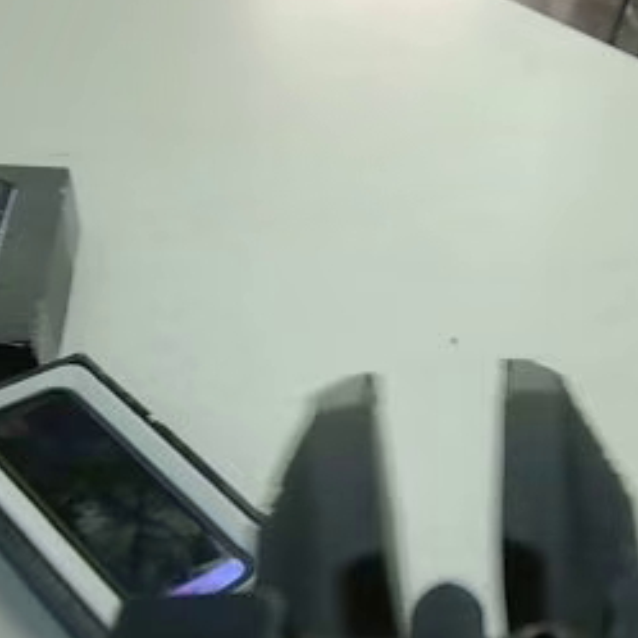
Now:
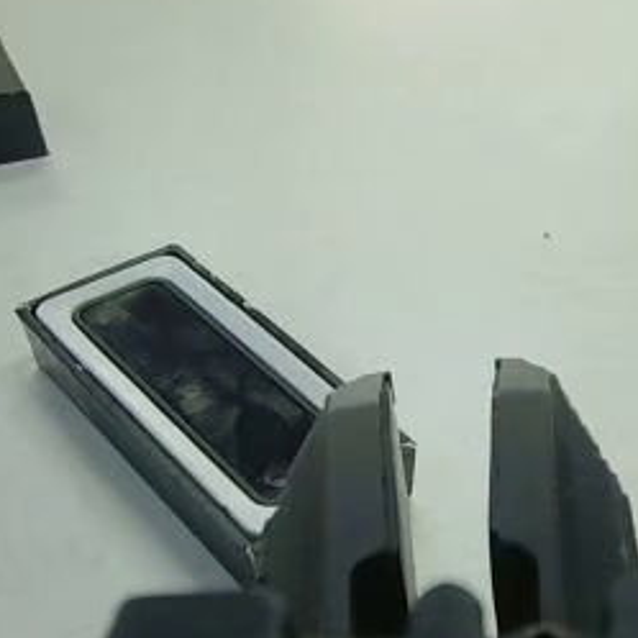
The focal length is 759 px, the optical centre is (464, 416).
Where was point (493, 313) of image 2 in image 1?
[396, 421]
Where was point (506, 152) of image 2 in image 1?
[417, 257]
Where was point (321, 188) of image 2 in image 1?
[235, 289]
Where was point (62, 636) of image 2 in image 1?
out of view
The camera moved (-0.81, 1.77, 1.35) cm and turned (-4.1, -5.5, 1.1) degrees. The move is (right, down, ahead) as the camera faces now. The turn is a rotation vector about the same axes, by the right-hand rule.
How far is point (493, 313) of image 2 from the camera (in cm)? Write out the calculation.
Same point in image 1: (396, 421)
Lens distortion: small
With the camera's turn undone = (396, 421) rotated by (4.1, 5.5, -1.1) degrees = (469, 367)
Disparity in y = 367 - 313 = 54 px
Pixels from centre = 367 - 416 = -49 px
Depth = (focal length × move down - pixels from centre × move ahead) / disparity = (759 × 1.77 - (-49) × 1.35) / 54 = (1343.43 - (-66.15)) / 54 = 1409.58 / 54 = 26.1 cm
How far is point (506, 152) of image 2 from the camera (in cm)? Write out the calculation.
Same point in image 1: (417, 257)
Lens distortion: small
With the camera's turn undone = (417, 257) rotated by (4.1, 5.5, -1.1) degrees = (486, 200)
Disparity in y = 200 - 152 = 48 px
Pixels from centre = 200 - 416 = -216 px
Depth = (focal length × move down - pixels from centre × move ahead) / disparity = (759 × 1.77 - (-216) × 1.35) / 48 = (1343.43 - (-291.6)) / 48 = 1635.03 / 48 = 34.1 cm
